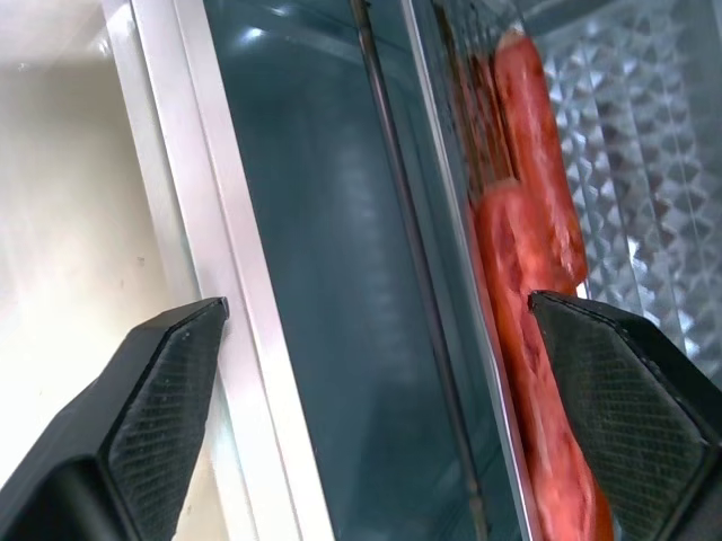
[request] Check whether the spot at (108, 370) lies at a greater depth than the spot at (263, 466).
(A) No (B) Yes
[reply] A
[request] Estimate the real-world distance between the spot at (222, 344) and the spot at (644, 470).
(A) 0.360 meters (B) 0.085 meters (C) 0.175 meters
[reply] B
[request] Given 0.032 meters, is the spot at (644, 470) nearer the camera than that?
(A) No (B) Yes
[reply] A
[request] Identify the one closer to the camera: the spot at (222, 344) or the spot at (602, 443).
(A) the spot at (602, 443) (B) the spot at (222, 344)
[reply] A
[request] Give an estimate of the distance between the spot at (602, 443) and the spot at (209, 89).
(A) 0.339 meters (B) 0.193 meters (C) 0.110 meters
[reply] C
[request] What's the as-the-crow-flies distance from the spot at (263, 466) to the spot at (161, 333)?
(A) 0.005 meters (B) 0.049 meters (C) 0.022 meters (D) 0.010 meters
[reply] B
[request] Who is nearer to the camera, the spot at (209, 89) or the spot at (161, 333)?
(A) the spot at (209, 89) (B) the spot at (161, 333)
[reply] B
